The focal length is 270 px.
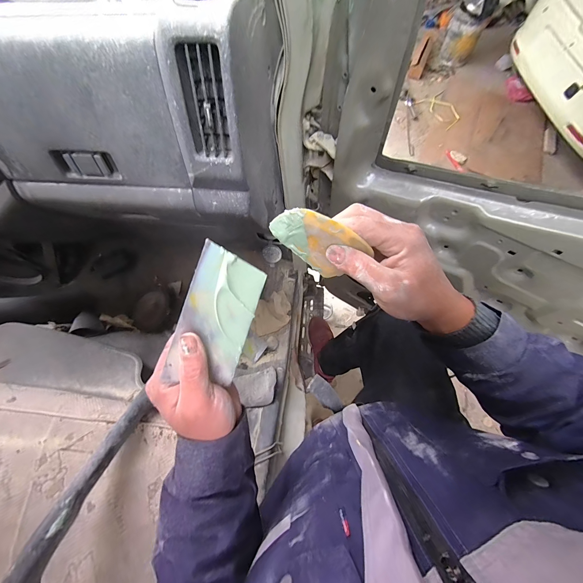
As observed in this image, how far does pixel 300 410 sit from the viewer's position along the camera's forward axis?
2.509 feet

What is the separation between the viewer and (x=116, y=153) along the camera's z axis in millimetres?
381

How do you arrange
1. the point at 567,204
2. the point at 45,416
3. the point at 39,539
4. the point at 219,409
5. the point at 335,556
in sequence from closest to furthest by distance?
the point at 335,556 < the point at 219,409 < the point at 39,539 < the point at 567,204 < the point at 45,416

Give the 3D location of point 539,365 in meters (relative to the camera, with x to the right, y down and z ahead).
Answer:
(0.257, 0.077, 0.278)

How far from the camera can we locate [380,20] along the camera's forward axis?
0.298 meters

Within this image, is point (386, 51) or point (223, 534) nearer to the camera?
point (223, 534)

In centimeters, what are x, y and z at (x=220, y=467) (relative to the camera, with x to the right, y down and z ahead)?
(-7.0, 17.4, 26.5)

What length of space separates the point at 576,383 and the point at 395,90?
0.402 metres

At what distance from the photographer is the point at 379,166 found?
482mm

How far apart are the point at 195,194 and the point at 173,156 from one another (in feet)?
0.185

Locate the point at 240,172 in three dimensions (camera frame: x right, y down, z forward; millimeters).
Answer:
(-69, -161, 365)

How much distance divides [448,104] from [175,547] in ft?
9.751

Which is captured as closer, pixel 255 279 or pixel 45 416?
pixel 255 279

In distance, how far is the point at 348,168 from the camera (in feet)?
1.547

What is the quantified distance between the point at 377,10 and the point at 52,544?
2.249ft

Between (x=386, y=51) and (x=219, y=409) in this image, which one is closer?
(x=219, y=409)

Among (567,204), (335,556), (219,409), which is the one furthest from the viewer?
(567,204)

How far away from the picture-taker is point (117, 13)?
30.4 centimetres

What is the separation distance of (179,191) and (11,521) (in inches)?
20.65

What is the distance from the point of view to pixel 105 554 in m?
0.351

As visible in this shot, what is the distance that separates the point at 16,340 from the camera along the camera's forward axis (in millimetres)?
613

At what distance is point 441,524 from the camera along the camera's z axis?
18.5 cm

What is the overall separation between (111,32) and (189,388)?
39.7cm
